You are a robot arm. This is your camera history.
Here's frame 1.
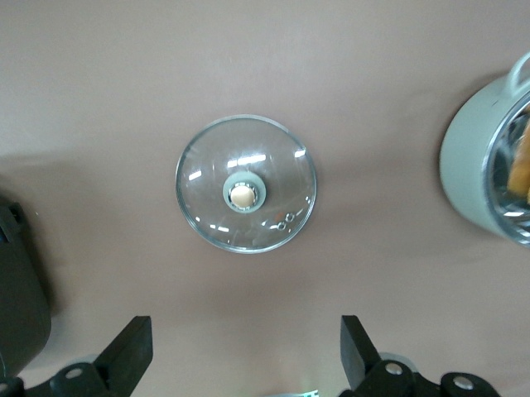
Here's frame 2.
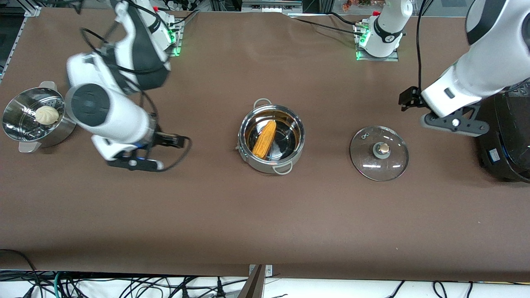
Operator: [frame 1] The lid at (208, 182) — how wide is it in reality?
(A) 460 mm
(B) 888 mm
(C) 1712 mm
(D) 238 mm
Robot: D
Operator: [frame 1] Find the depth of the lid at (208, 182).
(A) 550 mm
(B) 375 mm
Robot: A
